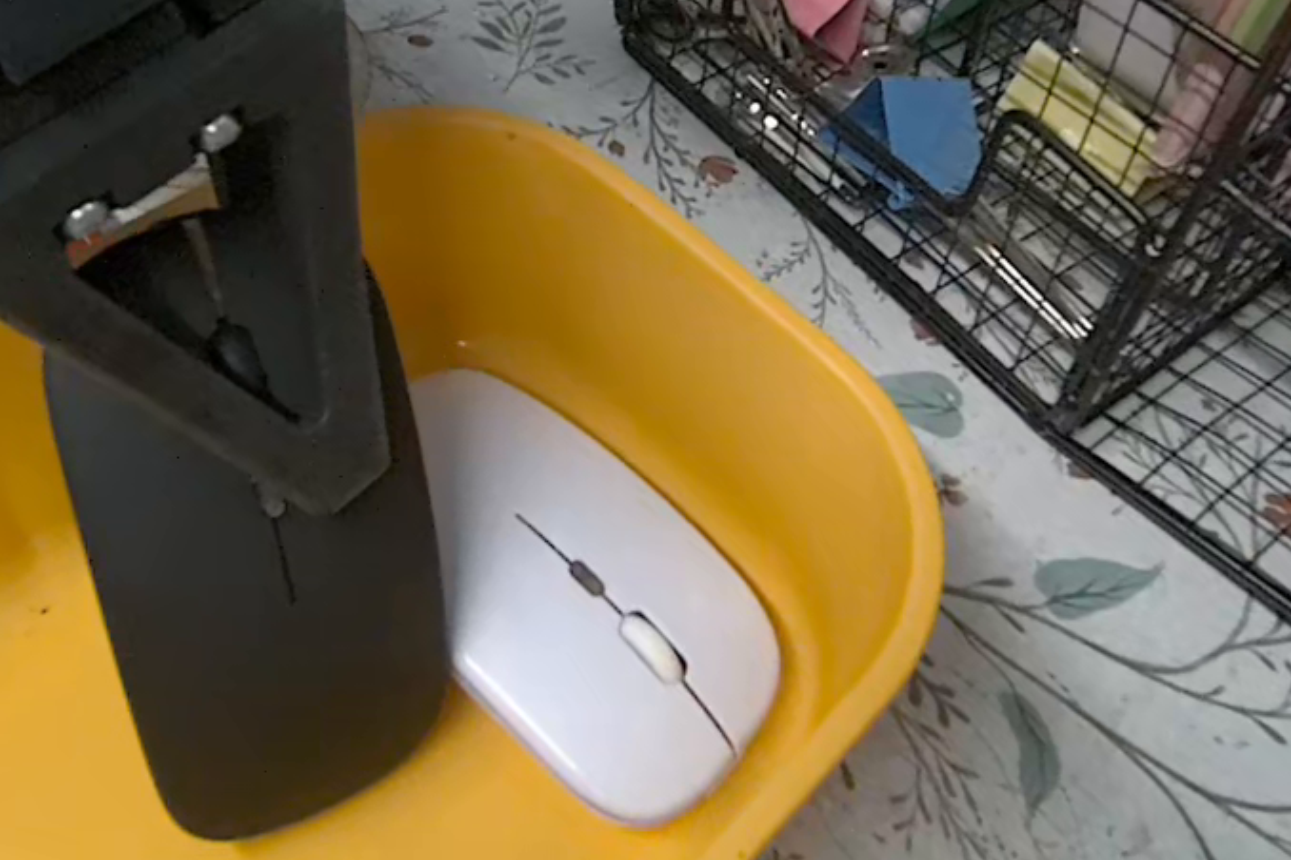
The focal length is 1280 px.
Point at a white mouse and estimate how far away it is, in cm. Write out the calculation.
Pixel: (602, 623)
Endpoints: (466, 688), (654, 491)
Apparent size = sqrt((654 - 466)^2 + (688 - 491)^2) = 272 px
Actual size ≈ 5.4 cm
Depth = focal length * actual size / apparent size = 1280 * 5.4 / 272 = 25.4 cm
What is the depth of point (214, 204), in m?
0.191
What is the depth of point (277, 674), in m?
0.222
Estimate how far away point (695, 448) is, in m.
0.277
